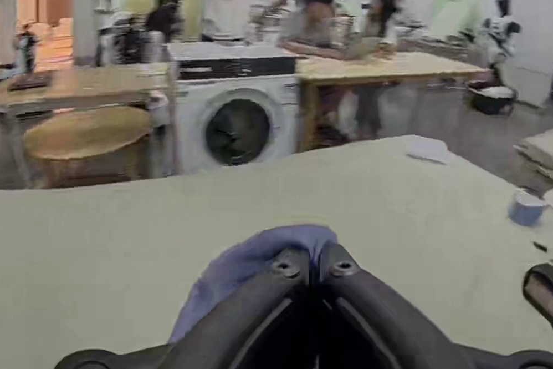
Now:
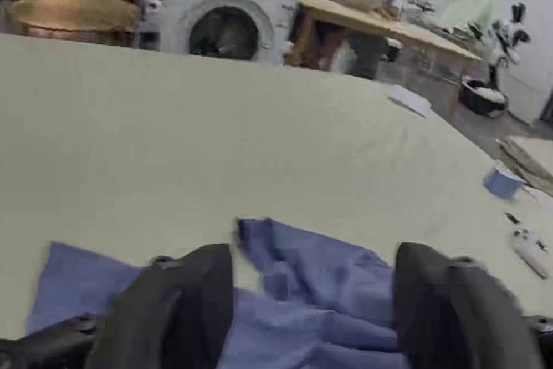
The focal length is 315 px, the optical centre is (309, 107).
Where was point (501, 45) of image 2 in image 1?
[495, 43]
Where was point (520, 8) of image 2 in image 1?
[505, 1]
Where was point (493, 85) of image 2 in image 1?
[498, 81]
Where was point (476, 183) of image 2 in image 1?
[502, 217]
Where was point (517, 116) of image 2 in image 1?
[528, 102]
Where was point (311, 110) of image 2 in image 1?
[342, 199]
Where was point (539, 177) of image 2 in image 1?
out of view
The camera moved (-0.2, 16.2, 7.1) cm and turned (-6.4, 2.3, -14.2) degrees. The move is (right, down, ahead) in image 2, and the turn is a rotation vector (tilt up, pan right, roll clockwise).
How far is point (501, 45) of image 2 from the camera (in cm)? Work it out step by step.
Same point in image 1: (495, 43)
Lens distortion: too large to triangulate
Estimated depth ≈ 339.0 cm
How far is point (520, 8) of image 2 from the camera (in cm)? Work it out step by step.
Same point in image 1: (505, 1)
Lens distortion: too large to triangulate
Estimated depth ≈ 327.2 cm
